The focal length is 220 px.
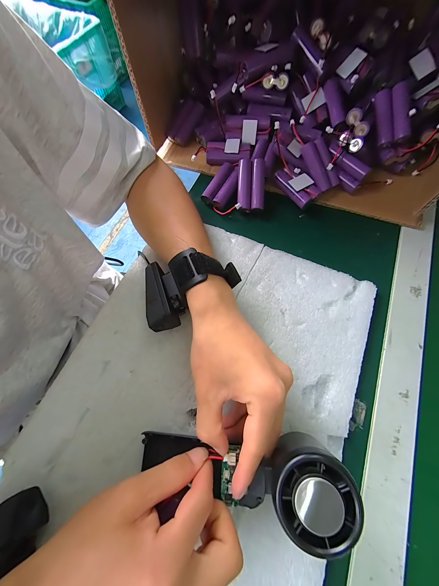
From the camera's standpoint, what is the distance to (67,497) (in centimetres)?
18.7

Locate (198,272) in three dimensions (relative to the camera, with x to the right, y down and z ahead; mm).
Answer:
(-18, -18, 192)

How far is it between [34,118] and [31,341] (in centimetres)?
21.0

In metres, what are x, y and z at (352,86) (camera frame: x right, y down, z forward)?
(0.176, -0.273, 0.288)

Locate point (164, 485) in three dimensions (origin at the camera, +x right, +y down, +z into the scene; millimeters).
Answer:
(-38, 132, 149)

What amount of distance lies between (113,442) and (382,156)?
1.560 ft

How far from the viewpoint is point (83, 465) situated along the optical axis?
196 millimetres

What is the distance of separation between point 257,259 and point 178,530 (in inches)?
9.50

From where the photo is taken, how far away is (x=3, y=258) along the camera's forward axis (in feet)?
0.604

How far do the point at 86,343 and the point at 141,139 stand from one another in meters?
0.233

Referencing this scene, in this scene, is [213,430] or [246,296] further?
[246,296]

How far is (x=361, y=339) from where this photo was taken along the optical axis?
234mm

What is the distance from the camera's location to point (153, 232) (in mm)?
236

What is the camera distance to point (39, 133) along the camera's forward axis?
173 mm

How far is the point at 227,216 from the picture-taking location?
0.313m

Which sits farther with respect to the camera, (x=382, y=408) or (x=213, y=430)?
(x=382, y=408)

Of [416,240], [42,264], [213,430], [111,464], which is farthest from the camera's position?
[416,240]

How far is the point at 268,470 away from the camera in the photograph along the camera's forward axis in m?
0.168

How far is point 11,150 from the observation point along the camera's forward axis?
0.158 metres

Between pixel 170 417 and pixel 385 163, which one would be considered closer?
pixel 170 417

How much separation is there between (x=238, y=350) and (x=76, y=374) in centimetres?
17.5

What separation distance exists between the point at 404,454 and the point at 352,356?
0.312 feet

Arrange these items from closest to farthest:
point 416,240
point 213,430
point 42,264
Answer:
point 213,430 < point 42,264 < point 416,240
